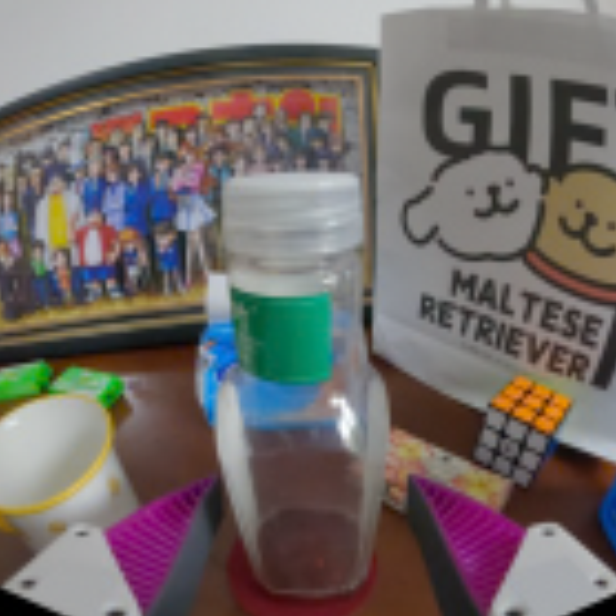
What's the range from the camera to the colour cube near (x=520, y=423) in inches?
I'd estimate 8.8 inches.

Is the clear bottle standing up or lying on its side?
It is standing upright.

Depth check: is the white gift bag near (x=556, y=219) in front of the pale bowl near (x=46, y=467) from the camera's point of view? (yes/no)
No.

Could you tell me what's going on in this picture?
A gripper with purple ribbed fingers is positioned around a clear bottle on a brown tabletop, with assorted items and a framed picture behind it.

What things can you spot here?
I can see a clear bottle, a white and yellow cup, green packets, a puzzle cube, a paper bag, a framed group picture, a blue and white container, a floral-patterned item and a gripper.

